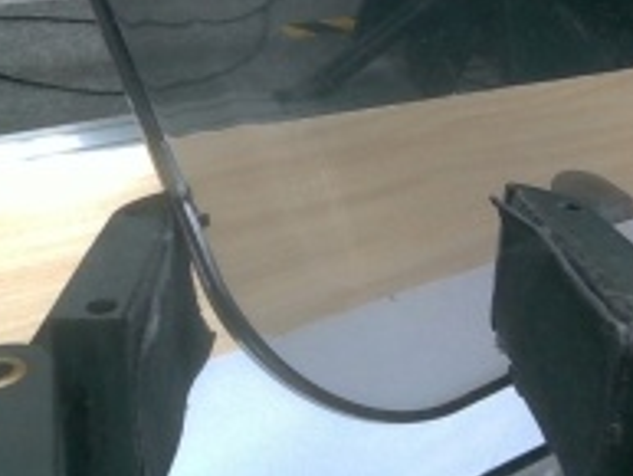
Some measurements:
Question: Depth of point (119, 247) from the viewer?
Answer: About 8.9 cm.

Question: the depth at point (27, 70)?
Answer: Approximately 120.9 cm.

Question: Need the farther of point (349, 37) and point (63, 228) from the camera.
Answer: Point (63, 228), I'd say.

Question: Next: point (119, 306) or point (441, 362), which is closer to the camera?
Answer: Closer: point (119, 306)

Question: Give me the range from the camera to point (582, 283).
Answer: Its depth is about 8.2 cm.

